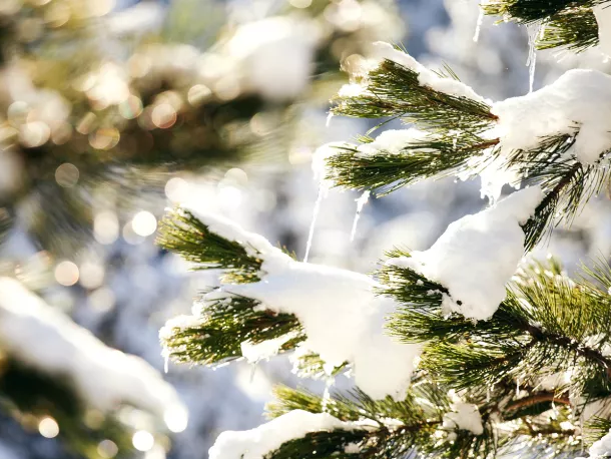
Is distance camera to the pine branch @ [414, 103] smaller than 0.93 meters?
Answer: Yes
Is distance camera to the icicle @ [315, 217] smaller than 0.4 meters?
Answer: No
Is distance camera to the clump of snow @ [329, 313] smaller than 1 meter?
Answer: Yes
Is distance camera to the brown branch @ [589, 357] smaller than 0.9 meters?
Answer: Yes
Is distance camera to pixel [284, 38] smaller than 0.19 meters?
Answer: No
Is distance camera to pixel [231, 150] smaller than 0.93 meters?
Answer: Yes
